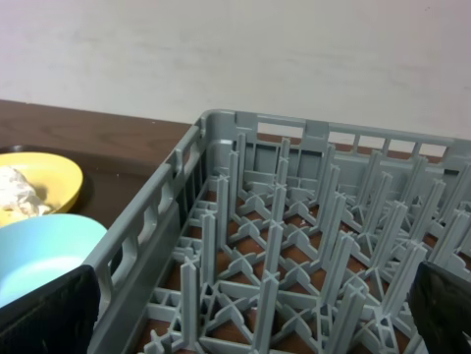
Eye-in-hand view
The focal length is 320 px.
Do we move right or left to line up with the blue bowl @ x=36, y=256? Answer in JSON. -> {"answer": "left"}
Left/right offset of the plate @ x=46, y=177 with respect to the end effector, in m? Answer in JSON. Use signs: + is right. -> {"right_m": -0.270}
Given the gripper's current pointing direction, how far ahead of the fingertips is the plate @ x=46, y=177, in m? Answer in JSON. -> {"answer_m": 0.305}
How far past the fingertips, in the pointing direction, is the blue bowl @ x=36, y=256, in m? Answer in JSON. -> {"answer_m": 0.160}
